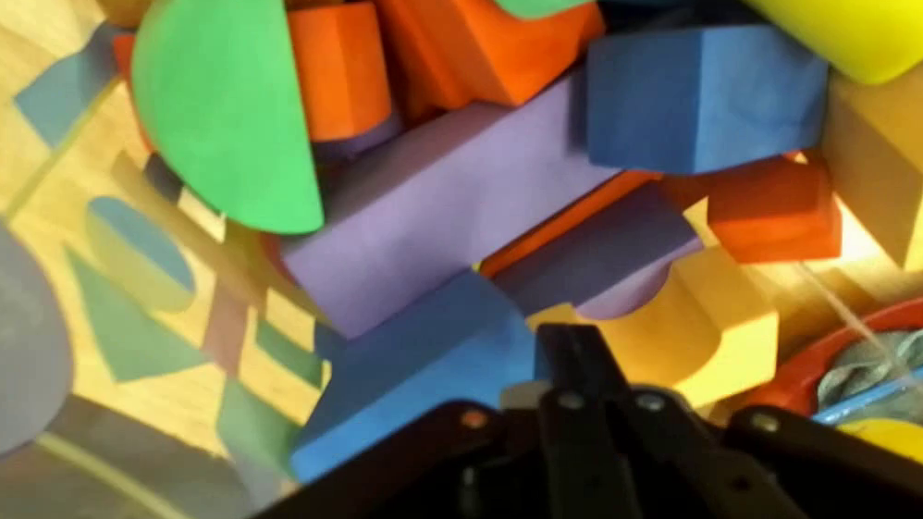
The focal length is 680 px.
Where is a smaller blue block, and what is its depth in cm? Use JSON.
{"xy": [704, 99], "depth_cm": 18.5}
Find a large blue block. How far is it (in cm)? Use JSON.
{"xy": [422, 372], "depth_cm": 19.5}
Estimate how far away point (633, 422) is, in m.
0.121
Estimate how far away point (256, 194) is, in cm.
20.7
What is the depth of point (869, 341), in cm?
36.5
